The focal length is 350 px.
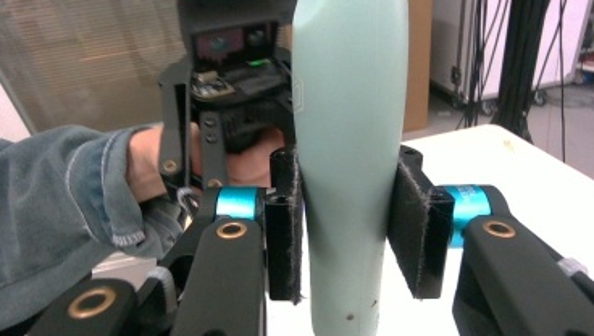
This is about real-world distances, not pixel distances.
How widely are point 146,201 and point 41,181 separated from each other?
7.0 cm

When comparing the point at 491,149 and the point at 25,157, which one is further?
the point at 491,149

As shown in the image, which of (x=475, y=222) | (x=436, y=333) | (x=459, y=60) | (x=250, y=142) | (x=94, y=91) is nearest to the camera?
(x=475, y=222)

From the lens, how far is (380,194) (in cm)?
8.9

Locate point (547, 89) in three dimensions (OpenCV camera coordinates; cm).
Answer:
(163.3, -51.0, 220.5)

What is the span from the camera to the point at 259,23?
167mm

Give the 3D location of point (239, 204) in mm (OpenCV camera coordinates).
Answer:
(-13, 8, 81)

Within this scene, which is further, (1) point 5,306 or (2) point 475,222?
(1) point 5,306

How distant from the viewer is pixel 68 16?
221.8cm

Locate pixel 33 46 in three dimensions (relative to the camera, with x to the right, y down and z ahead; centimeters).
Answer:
(-169.1, -78.4, 226.5)

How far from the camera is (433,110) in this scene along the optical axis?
7.157ft

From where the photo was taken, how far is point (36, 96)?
94.86 inches

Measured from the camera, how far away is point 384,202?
92mm

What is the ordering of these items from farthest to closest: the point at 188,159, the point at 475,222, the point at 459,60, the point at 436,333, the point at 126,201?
the point at 459,60, the point at 436,333, the point at 126,201, the point at 188,159, the point at 475,222

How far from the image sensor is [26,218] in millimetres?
250

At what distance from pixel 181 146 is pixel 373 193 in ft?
0.343

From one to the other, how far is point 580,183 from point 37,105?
9.736ft

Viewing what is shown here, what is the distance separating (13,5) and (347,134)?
9.426 ft

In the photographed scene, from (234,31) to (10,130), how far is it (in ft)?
9.786

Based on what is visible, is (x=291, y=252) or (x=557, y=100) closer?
(x=291, y=252)

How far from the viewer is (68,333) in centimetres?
4.9

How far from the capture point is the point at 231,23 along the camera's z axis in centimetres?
16.1

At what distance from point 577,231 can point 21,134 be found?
305.2cm
